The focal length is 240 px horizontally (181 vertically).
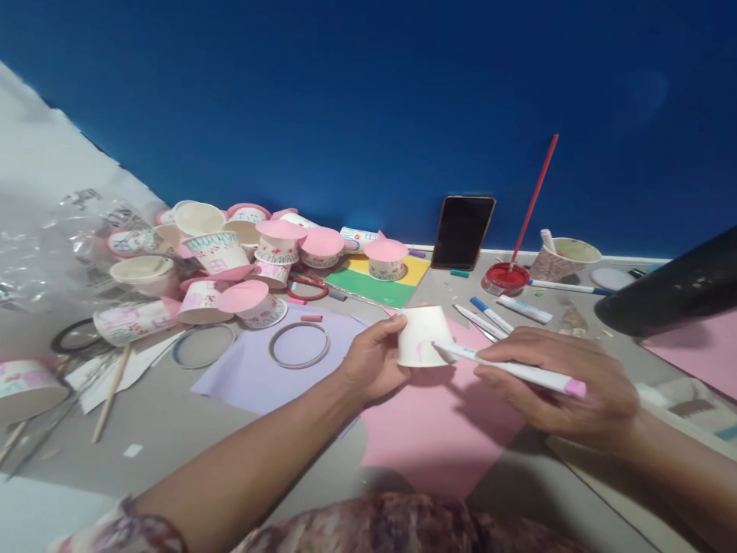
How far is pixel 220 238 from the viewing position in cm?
33.5

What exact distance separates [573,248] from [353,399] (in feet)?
1.421

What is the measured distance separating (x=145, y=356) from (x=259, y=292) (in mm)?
211

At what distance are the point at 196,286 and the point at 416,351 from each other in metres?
0.335

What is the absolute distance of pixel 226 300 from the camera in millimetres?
336

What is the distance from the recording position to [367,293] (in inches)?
19.44

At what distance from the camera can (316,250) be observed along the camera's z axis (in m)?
0.391

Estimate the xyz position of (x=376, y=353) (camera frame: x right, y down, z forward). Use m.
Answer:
(0.009, 0.107, 0.255)

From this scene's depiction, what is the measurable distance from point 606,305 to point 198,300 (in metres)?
0.588

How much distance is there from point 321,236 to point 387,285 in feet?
0.613

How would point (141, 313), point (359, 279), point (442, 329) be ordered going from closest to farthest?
point (442, 329) → point (141, 313) → point (359, 279)

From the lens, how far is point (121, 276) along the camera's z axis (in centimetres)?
33.0

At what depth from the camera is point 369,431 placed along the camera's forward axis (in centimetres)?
27.4

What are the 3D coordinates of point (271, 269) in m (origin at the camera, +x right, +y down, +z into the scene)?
(-0.152, -0.015, 0.391)

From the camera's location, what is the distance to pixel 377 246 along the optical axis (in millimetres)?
385

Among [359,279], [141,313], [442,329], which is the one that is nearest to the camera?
[442,329]

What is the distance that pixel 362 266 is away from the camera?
0.461m

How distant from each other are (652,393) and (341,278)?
1.570ft

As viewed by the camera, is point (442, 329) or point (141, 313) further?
point (141, 313)

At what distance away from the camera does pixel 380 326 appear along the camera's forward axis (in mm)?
253

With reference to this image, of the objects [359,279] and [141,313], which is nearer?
[141,313]

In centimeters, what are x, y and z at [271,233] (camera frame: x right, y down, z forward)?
(-14.4, -8.6, 36.8)
